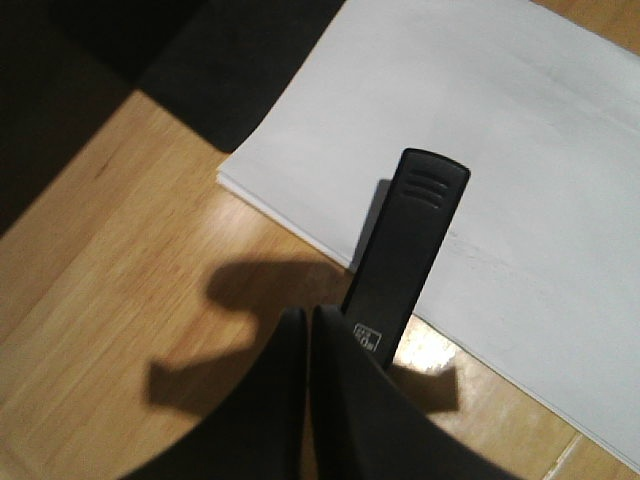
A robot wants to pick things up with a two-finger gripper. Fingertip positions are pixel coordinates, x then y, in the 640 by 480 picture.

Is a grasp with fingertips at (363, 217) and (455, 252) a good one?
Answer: Yes

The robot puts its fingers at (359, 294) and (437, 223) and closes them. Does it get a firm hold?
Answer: No

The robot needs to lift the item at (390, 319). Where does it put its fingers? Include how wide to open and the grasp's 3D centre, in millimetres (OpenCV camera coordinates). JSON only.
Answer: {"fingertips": [[350, 238], [449, 280]], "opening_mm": 55, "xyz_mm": [46, 22, 255]}

